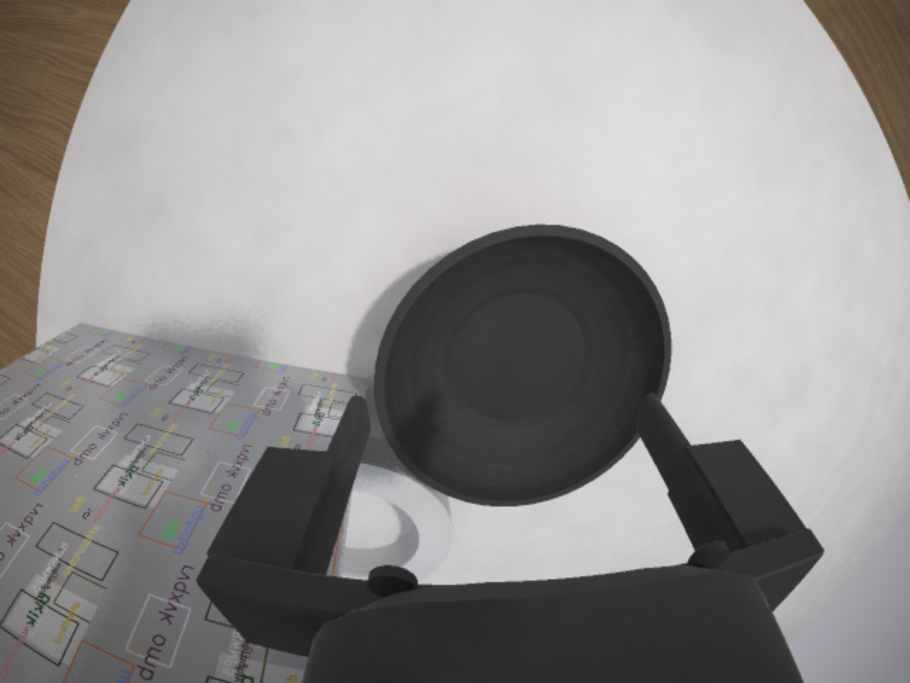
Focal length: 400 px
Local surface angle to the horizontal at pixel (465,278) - 39 deg
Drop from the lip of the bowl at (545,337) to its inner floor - 2.9 centimetres
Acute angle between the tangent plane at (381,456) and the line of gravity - 0 deg
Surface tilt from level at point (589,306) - 30 deg
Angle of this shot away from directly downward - 22 deg
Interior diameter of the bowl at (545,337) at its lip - 12.8 centimetres
